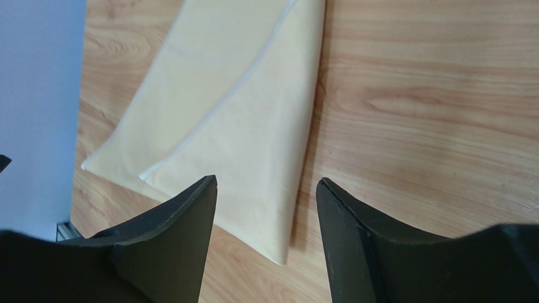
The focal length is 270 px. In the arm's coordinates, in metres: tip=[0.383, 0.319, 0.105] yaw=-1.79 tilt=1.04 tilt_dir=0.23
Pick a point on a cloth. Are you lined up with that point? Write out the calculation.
Cloth: pixel (216, 121)
Spot straight below the gripper: (332, 171)
Gap right in the picture: about -0.134 m
Gap up in the picture: about 0.051 m
Picture right, in the arm's axes = (cos(yaw), sin(yaw)) = (cos(-1.79), sin(-1.79)) = (-0.217, -0.976)
Picture up, in the arm's axes = (-sin(yaw), cos(yaw)) = (0.976, -0.217)
Move = gap right * picture right + gap up * picture up = -0.134 * (-0.217, -0.976) + 0.051 * (0.976, -0.217) = (0.079, 0.120) m
Target = tip + move = (0.383, 0.319) + (0.079, 0.120) = (0.462, 0.439) m
Length of the move = sqrt(0.079^2 + 0.120^2) = 0.144 m
Lined up (within 0.02 m)? 0.144 >= 0.02, so no
